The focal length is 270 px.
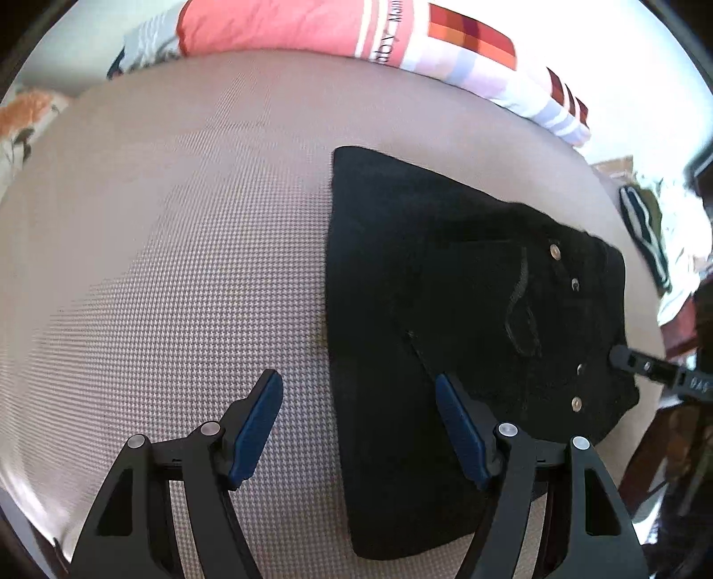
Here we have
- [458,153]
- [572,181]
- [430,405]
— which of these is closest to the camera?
[430,405]

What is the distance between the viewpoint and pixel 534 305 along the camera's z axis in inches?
5.34

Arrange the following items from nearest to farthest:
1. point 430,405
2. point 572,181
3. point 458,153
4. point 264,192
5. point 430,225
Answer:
point 430,405
point 430,225
point 264,192
point 458,153
point 572,181

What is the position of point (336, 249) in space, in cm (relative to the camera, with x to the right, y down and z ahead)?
(-1.0, -2.5, 13.3)

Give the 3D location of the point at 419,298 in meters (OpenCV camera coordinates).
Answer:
(0.029, -0.001, 0.128)

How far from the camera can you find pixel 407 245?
13.3cm

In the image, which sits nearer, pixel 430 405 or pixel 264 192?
pixel 430 405

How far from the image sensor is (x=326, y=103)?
23.3cm

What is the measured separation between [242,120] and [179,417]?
0.245m

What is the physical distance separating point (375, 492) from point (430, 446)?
32 mm

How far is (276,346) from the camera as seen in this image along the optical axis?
5.36 inches

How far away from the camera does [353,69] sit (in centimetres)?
29.1

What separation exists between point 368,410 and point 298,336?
54 mm

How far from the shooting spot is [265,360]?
0.432 feet

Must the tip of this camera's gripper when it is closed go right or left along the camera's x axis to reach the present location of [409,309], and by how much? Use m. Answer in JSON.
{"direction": "right", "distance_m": 0.024}

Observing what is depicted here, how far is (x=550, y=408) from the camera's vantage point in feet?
0.397

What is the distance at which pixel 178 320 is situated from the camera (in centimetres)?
12.7

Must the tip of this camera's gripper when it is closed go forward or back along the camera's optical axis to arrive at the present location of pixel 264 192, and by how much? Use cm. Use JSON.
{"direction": "forward", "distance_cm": 4.0}

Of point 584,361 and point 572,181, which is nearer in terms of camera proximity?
point 584,361

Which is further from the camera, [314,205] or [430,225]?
[314,205]

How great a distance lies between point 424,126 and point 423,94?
0.110 meters

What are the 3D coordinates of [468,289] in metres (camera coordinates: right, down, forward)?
(0.056, -0.005, 0.132)

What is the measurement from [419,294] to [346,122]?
199 mm

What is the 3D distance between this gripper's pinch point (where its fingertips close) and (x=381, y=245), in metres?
0.063

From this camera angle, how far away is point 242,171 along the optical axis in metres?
0.174

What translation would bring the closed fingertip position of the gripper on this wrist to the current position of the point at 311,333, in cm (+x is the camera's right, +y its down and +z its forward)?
(-2.4, -1.7, 1.2)

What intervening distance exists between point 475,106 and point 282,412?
490 mm
